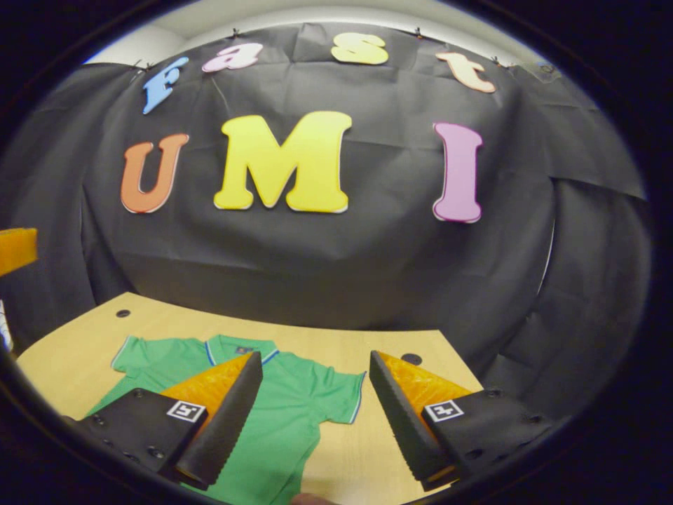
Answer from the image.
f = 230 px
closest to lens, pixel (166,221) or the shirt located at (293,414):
shirt located at (293,414)
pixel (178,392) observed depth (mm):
65
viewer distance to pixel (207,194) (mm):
515
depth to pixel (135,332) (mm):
374
